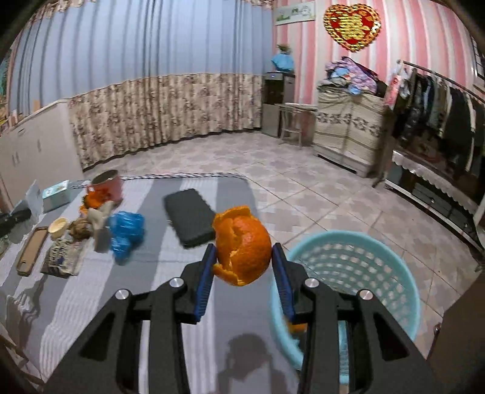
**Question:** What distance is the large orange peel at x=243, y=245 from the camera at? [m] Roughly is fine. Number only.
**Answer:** 0.11

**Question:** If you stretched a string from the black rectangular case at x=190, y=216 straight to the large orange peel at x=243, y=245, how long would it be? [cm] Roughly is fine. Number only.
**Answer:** 24

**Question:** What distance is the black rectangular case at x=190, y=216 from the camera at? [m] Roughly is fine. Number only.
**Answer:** 0.33

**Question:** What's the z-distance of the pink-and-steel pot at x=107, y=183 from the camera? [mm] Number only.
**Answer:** 333

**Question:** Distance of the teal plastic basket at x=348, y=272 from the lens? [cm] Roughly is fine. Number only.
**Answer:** 31

